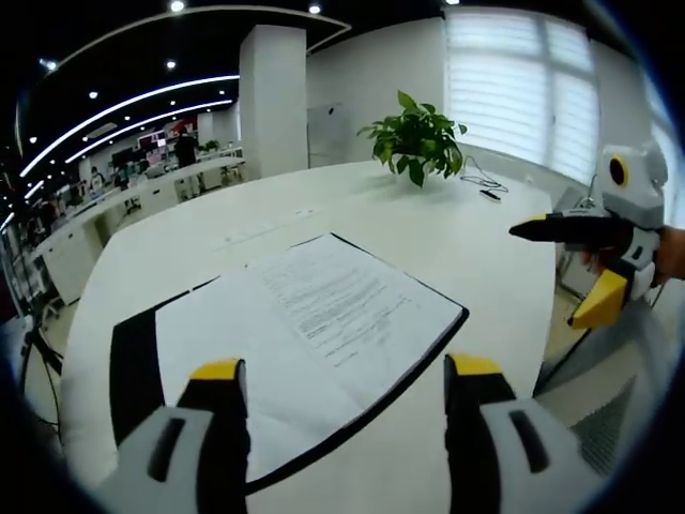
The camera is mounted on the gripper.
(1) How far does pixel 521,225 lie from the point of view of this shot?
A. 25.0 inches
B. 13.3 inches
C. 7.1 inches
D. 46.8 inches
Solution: C
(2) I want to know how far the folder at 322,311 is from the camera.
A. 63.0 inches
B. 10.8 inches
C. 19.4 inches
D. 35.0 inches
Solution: B
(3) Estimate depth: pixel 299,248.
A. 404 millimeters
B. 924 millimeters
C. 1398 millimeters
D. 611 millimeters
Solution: A
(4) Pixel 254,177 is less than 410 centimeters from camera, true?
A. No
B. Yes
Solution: B
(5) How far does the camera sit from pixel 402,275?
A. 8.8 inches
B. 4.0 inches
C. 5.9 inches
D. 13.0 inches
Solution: D
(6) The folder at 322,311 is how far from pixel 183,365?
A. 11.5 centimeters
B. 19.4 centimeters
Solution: B
